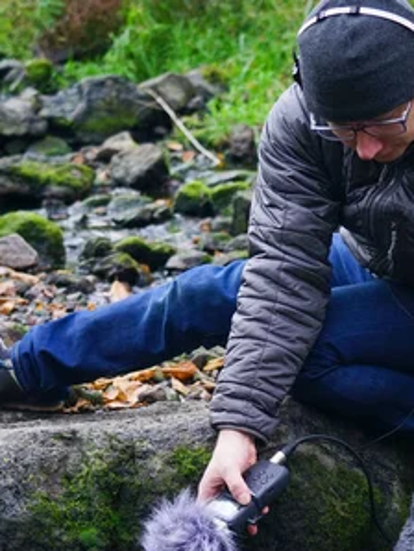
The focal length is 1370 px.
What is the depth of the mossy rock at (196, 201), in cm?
889.8
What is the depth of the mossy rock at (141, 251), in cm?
775.8
